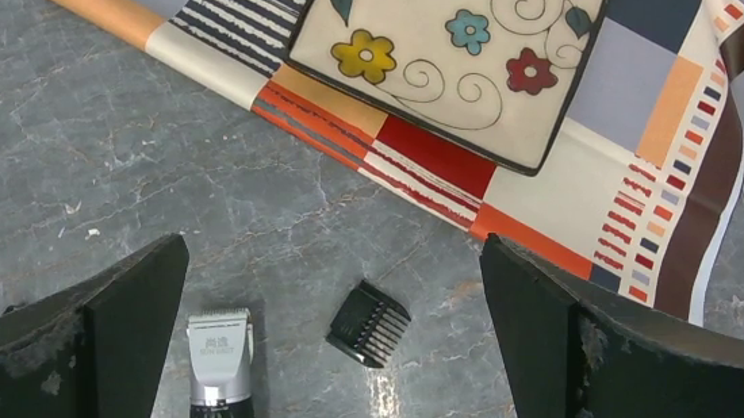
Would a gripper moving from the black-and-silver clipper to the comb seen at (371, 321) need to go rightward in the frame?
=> yes
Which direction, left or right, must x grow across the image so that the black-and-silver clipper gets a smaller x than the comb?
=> right
